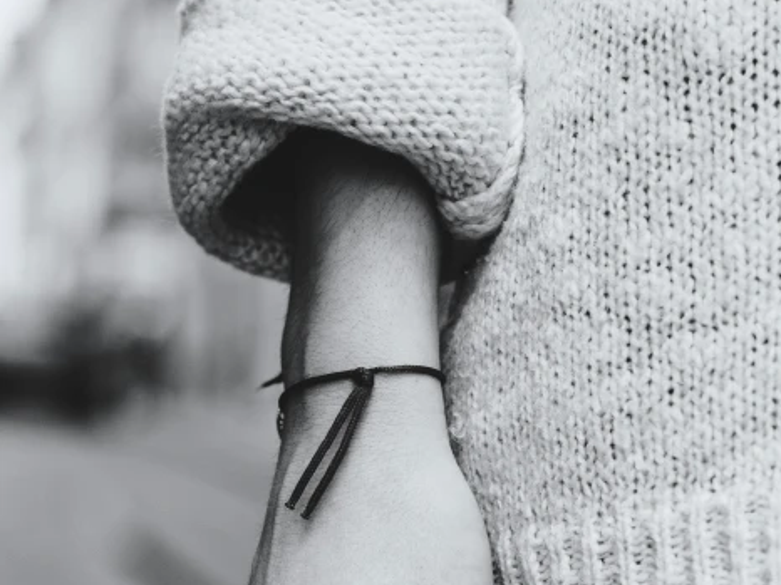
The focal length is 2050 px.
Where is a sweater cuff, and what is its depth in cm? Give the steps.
Location: (334, 82)
Edge pixels: (166, 103), (522, 79)
Size in pixels = sqrt((522 - 166)^2 + (103 - 79)^2) = 357 px
True size: about 8.8 cm
Distance from the camera = focal length * true size / size in pixels = 2050 * 8.8 / 357 = 50.5 cm
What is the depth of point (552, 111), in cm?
50.5
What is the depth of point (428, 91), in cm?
49.6
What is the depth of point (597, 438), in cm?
48.8
